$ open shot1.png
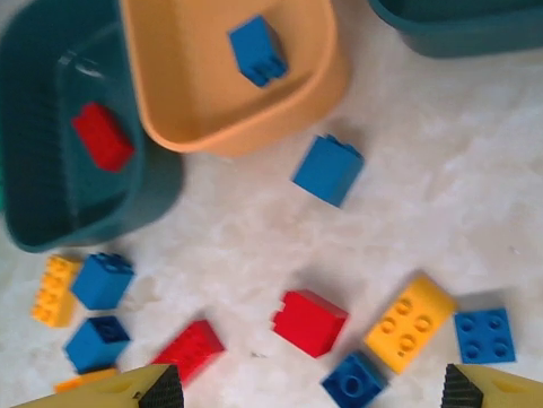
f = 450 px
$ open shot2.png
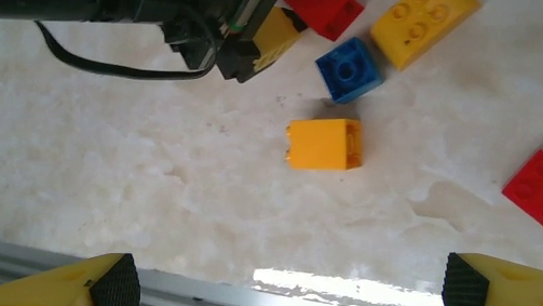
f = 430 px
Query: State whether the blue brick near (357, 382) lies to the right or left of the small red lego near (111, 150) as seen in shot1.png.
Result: right
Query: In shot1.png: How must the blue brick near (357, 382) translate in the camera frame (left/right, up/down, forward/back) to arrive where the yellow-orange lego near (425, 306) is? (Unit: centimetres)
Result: right 4.2, up 5.2, back 1.0
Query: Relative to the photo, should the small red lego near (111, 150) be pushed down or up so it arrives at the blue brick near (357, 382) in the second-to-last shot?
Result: down
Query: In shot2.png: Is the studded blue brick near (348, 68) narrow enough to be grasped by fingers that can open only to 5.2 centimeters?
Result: Yes.
